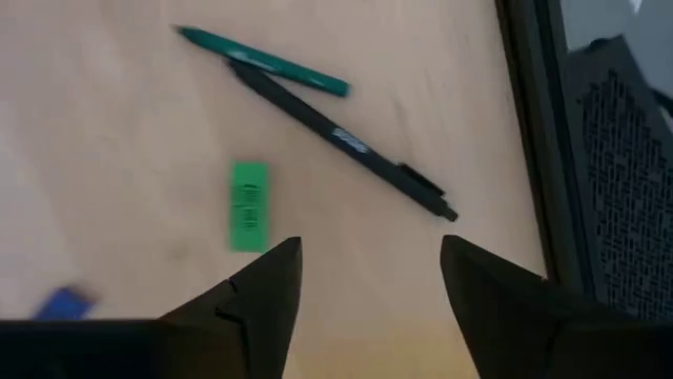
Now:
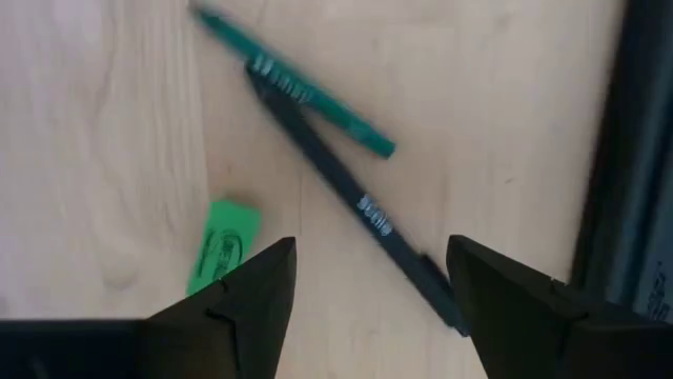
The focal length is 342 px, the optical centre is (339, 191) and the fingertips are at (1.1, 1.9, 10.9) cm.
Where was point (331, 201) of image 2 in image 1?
[314, 140]
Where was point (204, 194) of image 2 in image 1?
[222, 163]
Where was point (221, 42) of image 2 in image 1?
[202, 50]
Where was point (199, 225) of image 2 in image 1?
[223, 185]
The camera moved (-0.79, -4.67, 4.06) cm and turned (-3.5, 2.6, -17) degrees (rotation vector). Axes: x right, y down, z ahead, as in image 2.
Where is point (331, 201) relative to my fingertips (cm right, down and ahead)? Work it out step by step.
Match in image 1: (314, 140)
Lens distortion: small
Without the rotation = (314, 140) rotated by (3.5, -2.6, 17) degrees = (318, 111)
Parallax in y = 111 - 201 = -90 px
Pixels from centre = 111 - 191 = -80 px
Depth = (focal length * move down - pixels from centre * move ahead) / parallax = (342 * (-4.67) - (-80) * 4.06) / (-90) = (-1597.14 - (-324.8)) / (-90) = -1272.34 / (-90) = 14.1 cm
Right of the camera = (x - centre x) * depth / focal length = (331 - 339) * 14.1 / 342 = -0.3 cm
Down from the camera = (y - centre y) * depth / focal length = (201 - 191) * 14.1 / 342 = 0.4 cm
Offset = (right, down, depth) - fingertips = (-0.3, 0.4, 14.1) - (1.1, 1.9, 10.9) = (-1.4, -1.5, 3.2) cm
Would the fingertips close on that exact spot? no
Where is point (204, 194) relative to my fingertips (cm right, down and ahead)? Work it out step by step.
Match in image 1: (222, 163)
Lens distortion: small
Without the rotation = (222, 163) rotated by (3.5, -2.6, 17) degrees = (220, 105)
Parallax in y = 105 - 194 = -89 px
Pixels from centre = 105 - 191 = -86 px
Depth = (focal length * move down - pixels from centre * move ahead) / parallax = (342 * (-4.67) - (-86) * 4.06) / (-89) = (-1597.14 - (-349.16)) / (-89) = -1247.98 / (-89) = 14.0 cm
Right of the camera = (x - centre x) * depth / focal length = (204 - 339) * 14.0 / 342 = -5.5 cm
Down from the camera = (y - centre y) * depth / focal length = (194 - 191) * 14.0 / 342 = 0.1 cm
Offset = (right, down, depth) - fingertips = (-5.5, 0.1, 14.0) - (1.1, 1.9, 10.9) = (-6.6, -1.8, 3.1) cm
Would the fingertips close on that exact spot? no
